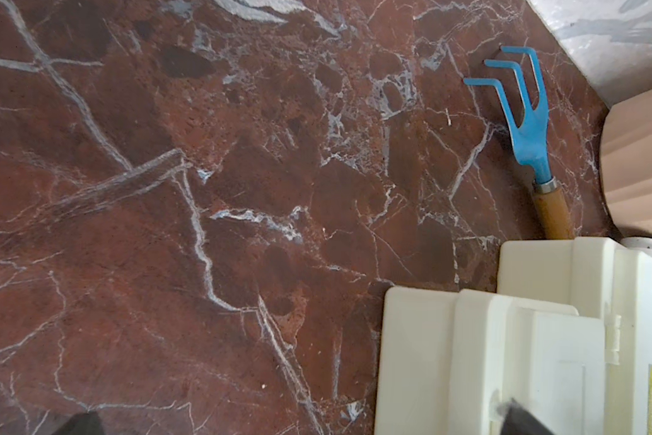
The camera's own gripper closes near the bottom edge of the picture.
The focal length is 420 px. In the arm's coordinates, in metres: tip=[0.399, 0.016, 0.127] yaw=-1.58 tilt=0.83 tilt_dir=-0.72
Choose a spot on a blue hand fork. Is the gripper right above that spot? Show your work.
Blue hand fork: pixel (529, 133)
Going straight down, the gripper lands at: (149, 343)
Offset right in the picture ≈ 0.291 m
Offset up in the picture ≈ 0.126 m
Picture right, in the arm's axes = (cos(yaw), sin(yaw)) = (cos(-1.58), sin(-1.58)) = (-0.009, -1.000)
Picture up, in the arm's axes = (-sin(yaw), cos(yaw)) = (1.000, -0.009)
Move = offset right × picture right + offset up × picture up = 0.291 × (-0.009, -1.000) + 0.126 × (1.000, -0.009) = (0.123, -0.292) m
Goal = tip + move = (0.399, 0.016) + (0.123, -0.292) = (0.522, -0.276) m
Length of the move = √(0.123² + (-0.292)²) = 0.317 m
Lined up (within 0.02 m)? 0.317 ≥ 0.02, so no
